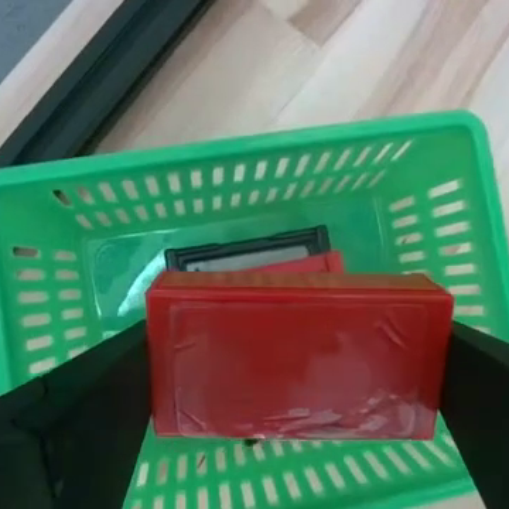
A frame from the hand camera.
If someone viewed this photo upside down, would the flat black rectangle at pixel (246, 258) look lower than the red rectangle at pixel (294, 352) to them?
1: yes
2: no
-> 1
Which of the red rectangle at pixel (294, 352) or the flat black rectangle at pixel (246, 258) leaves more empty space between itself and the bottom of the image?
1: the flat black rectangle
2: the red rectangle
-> 1
